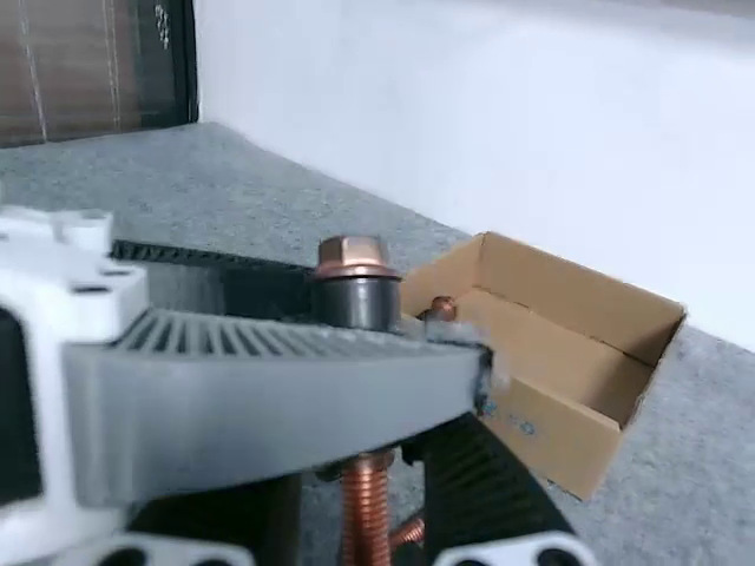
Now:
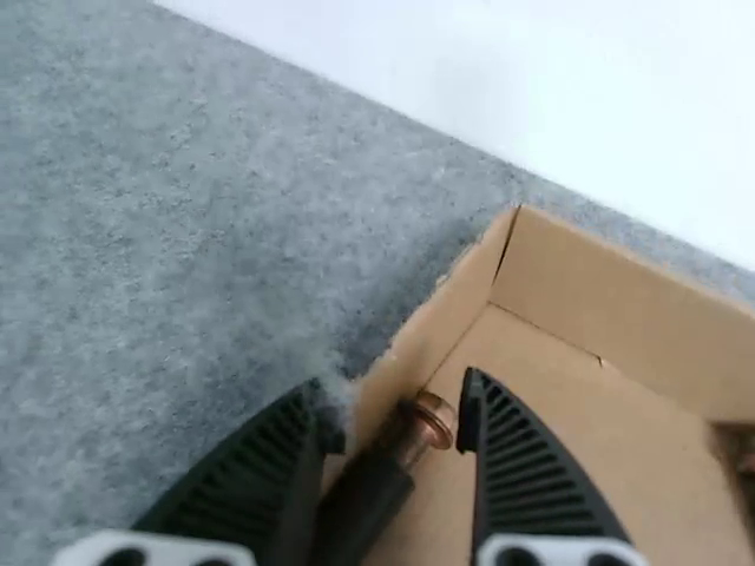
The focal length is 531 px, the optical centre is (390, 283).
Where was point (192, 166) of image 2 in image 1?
[324, 226]
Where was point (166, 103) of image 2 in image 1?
[308, 202]
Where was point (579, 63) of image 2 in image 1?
[521, 191]
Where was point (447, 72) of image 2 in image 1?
[457, 197]
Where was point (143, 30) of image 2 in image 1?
[290, 173]
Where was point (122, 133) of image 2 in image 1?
[287, 211]
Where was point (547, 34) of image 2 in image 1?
[505, 178]
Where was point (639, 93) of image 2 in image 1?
[548, 204]
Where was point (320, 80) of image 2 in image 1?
[387, 202]
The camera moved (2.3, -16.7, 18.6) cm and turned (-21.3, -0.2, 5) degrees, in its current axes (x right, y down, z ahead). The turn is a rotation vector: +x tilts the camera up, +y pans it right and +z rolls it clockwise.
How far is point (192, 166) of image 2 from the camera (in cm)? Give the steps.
In image 1: (324, 226)
Lens distortion: small
Without the rotation = (324, 226) rotated by (21.3, 0.2, -5) degrees = (304, 15)
Parallax in y = 15 - 166 = -151 px
Pixels from centre = 15 - 283 = -268 px
Depth = (focal length * move down - pixels from centre * move ahead) / parallax = (531 * (-16.7) - (-268) * 18.6) / (-151) = (-8867.7 - (-4984.8)) / (-151) = -3882.9 / (-151) = 25.7 cm
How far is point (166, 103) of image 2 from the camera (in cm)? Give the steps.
In image 1: (308, 202)
Lens distortion: small
Without the rotation = (308, 202) rotated by (21.3, 0.2, -5) degrees = (282, -14)
Parallax in y = -14 - 103 = -117 px
Pixels from centre = -14 - 283 = -297 px
Depth = (focal length * move down - pixels from centre * move ahead) / parallax = (531 * (-16.7) - (-297) * 18.6) / (-117) = (-8867.7 - (-5524.2)) / (-117) = -3343.5 / (-117) = 28.6 cm
